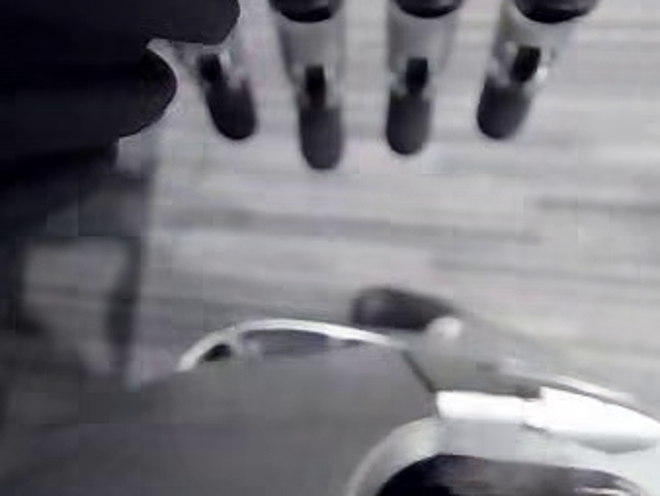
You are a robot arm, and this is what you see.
Which has the larger distance to the camera, the spot at pixel [653, 71] or the spot at pixel [182, 98]?
[A] the spot at pixel [182, 98] [B] the spot at pixel [653, 71]
[A]

Depth to the spot at pixel [598, 311], please.
[A] 51 centimetres [B] 11 centimetres [C] 5 centimetres [D] 24 centimetres
[A]

If I'm looking through this camera, how far away is the spot at pixel [96, 215]?
[A] 65 centimetres [B] 137 centimetres
[A]

